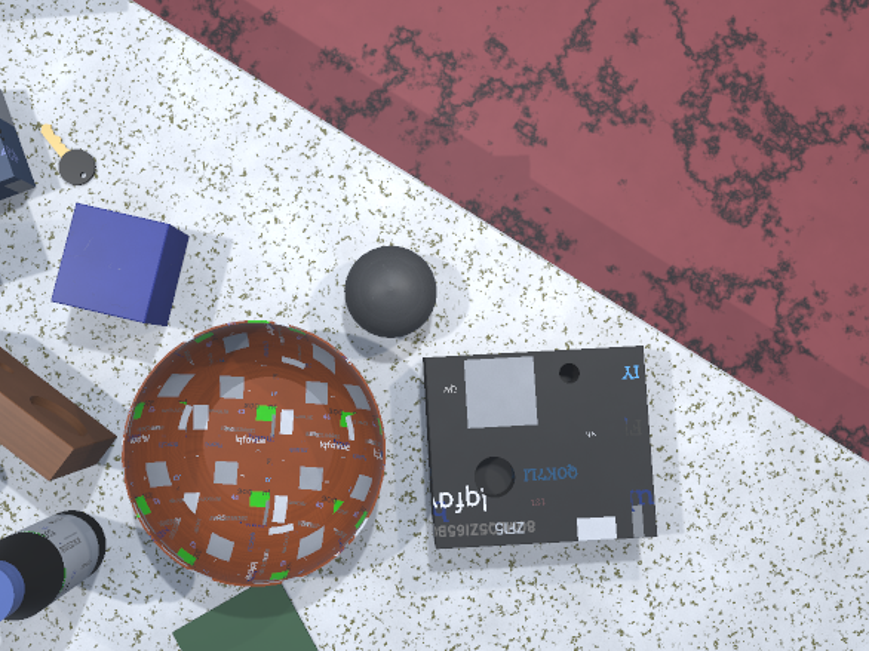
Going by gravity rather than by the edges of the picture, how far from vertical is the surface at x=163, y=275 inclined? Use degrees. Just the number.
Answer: 1
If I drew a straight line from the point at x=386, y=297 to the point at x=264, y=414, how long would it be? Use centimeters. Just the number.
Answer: 11.8
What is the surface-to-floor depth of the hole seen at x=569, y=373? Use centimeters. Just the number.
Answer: 1.8
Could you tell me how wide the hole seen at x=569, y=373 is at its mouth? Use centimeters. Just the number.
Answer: 1.2
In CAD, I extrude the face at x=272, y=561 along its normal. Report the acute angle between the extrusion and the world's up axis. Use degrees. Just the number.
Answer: 65
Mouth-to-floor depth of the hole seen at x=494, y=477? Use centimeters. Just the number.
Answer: 1.3
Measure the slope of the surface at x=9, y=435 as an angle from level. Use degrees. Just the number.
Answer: 0
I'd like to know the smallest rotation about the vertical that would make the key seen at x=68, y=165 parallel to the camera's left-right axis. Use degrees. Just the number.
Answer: 60
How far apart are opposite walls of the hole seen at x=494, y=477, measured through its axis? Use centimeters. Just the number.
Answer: 2.4
